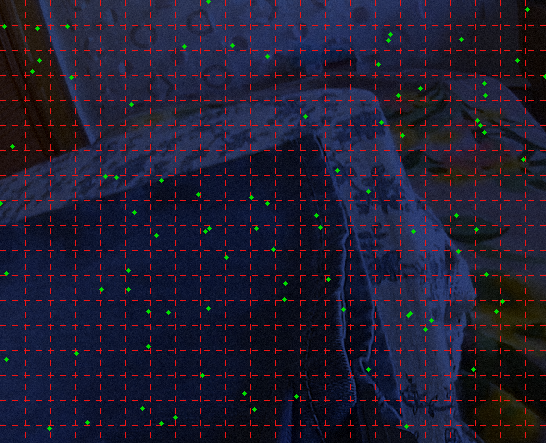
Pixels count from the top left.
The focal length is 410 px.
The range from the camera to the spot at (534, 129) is 863mm.
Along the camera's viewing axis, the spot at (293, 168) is 260mm out.
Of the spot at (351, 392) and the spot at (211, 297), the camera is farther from the spot at (211, 297).
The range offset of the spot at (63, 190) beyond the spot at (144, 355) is 231mm.
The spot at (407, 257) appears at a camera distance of 199mm.
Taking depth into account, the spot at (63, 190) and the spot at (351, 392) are 402mm apart.
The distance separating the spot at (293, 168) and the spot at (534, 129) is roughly 897mm.
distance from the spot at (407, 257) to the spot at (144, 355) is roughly 137mm
